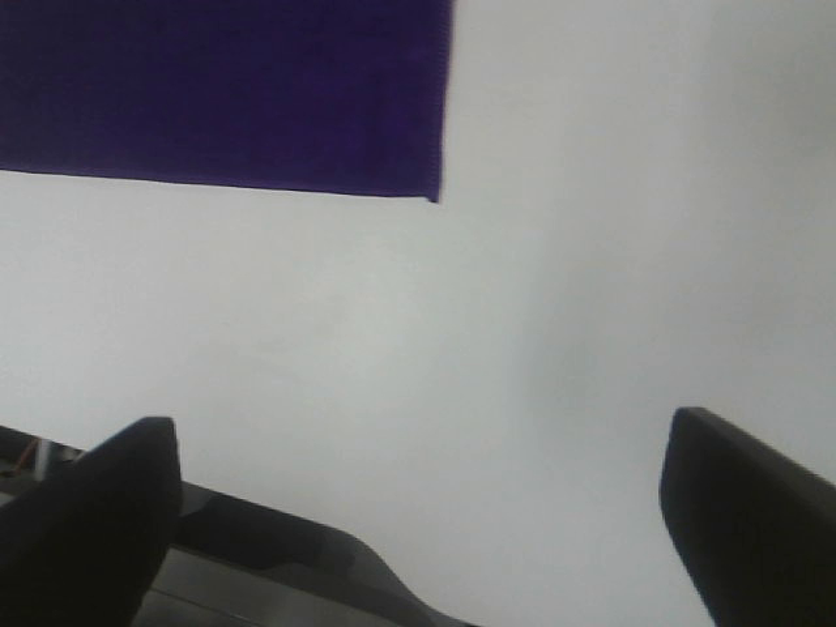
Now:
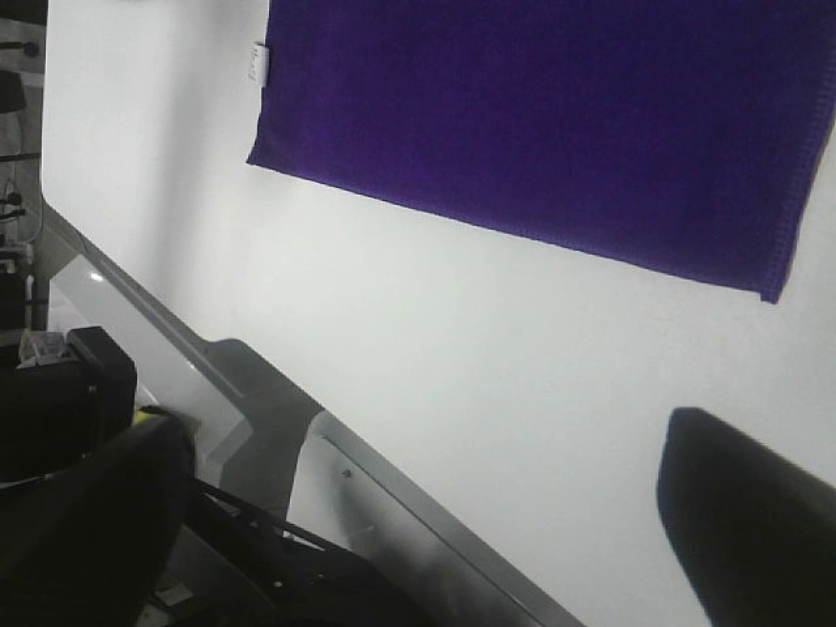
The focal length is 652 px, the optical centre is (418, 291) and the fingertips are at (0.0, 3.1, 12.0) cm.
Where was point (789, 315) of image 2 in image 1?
[452, 209]
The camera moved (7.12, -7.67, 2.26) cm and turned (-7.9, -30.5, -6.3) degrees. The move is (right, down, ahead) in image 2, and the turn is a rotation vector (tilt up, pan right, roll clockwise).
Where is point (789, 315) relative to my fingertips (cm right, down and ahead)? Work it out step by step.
Same point in image 1: (452, 209)
Lens distortion: small
With the camera's turn undone = (452, 209) rotated by (7.9, 30.5, 6.3) degrees = (875, 114)
Shift in y = 114 - 315 = -201 px
Pixels from centre = 114 - 291 = -177 px
Depth = (focal length * move down - pixels from centre * move ahead) / shift = (652 * (-7.67) - (-177) * 2.26) / (-201) = (-5000.84 - (-400.02)) / (-201) = -4600.82 / (-201) = 22.9 cm
Right of the camera = (x - centre x) * depth / focal length = (789 - 418) * 22.9 / 652 = 13.0 cm
Down from the camera = (y - centre y) * depth / focal length = (315 - 291) * 22.9 / 652 = 0.8 cm
Offset = (right, down, depth) - fingertips = (13.0, 0.8, 22.9) - (0.0, 3.1, 12.0) = (13.0, -2.3, 10.9) cm
Would closing now pinch that exact spot? no
